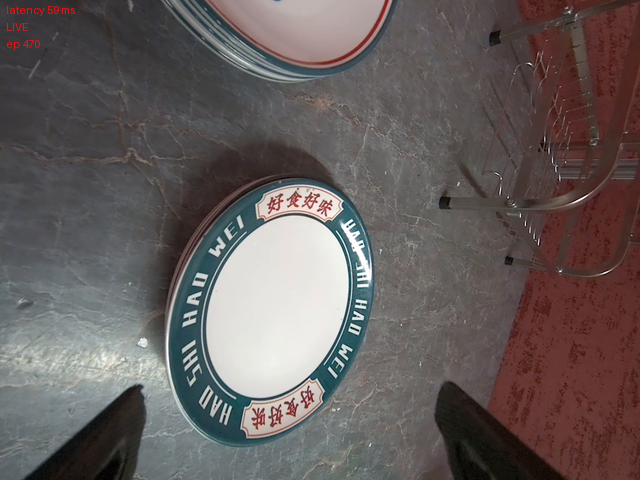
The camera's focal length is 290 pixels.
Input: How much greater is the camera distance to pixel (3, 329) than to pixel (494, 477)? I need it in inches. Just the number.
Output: 2.2
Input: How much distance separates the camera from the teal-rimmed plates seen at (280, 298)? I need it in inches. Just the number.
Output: 9.5
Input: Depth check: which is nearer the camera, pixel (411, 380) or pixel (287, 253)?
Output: pixel (287, 253)
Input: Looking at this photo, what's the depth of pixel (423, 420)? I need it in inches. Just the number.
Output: 19.3
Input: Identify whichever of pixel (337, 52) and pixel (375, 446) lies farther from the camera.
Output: pixel (375, 446)
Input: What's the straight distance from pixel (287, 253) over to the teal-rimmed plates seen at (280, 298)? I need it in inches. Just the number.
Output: 1.4
